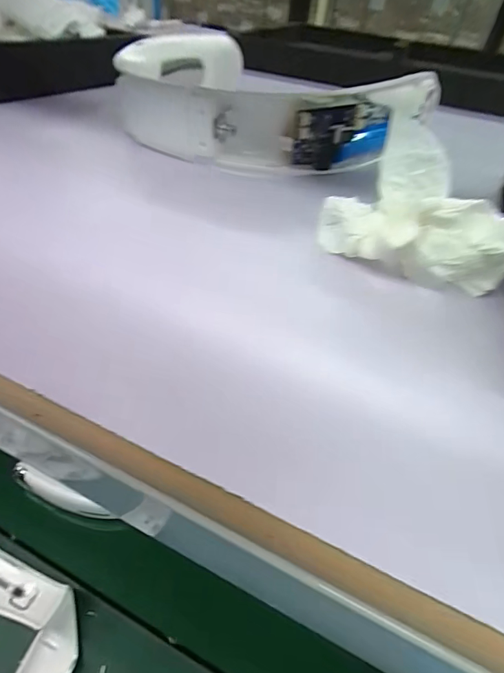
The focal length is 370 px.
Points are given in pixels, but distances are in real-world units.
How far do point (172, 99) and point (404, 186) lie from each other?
0.526ft

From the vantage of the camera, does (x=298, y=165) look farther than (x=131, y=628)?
No

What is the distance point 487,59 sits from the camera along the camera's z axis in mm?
591

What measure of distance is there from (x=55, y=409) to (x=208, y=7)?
2623mm

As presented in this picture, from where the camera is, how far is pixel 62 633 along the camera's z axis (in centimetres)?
41.1

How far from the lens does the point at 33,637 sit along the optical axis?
15.87 inches

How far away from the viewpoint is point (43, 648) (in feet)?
1.309

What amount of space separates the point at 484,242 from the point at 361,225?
49 millimetres

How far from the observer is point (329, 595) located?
0.095 metres

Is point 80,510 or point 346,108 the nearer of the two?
point 346,108

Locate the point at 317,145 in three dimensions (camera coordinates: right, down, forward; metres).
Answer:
(0.044, -0.127, 0.248)

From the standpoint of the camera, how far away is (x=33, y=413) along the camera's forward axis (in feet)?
0.356

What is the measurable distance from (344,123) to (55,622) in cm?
56.5

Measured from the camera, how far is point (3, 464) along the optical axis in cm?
70.1

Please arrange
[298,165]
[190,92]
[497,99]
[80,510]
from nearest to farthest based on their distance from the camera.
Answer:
[190,92], [298,165], [80,510], [497,99]

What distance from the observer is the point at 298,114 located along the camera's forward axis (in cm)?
23.3

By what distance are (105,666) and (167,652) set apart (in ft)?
0.214

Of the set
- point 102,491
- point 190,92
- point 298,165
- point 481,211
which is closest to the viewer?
point 102,491

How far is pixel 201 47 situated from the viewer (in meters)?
0.344

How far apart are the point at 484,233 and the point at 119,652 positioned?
527 mm

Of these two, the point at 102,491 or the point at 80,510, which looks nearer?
the point at 102,491

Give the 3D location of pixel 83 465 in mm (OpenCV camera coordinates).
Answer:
(-54, 41, 119)

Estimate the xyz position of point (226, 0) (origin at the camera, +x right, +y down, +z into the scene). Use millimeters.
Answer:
(-136, -1790, 1981)
